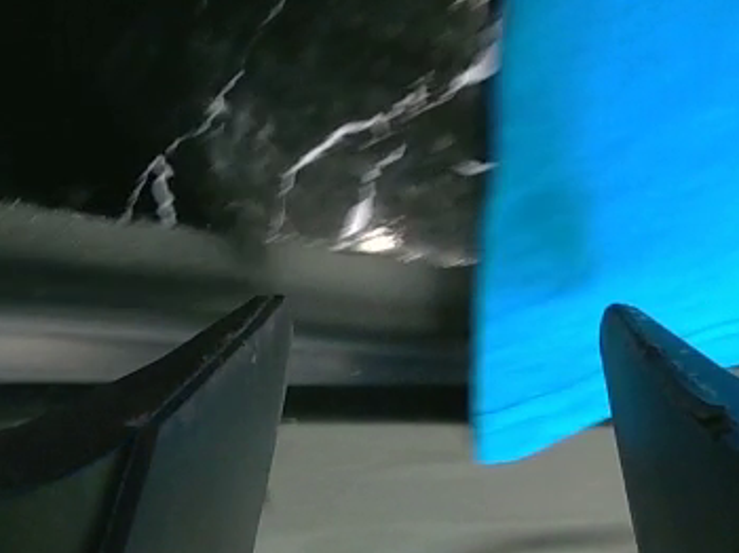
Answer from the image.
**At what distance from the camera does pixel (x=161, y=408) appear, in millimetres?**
around 95 millimetres

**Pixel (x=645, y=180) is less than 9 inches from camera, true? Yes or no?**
yes

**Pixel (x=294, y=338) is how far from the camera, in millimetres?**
around 146 millimetres

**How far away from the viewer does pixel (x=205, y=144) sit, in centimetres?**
around 11.1 centimetres

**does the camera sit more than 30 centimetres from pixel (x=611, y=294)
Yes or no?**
no

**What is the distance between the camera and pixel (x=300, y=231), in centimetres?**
around 12.7 centimetres

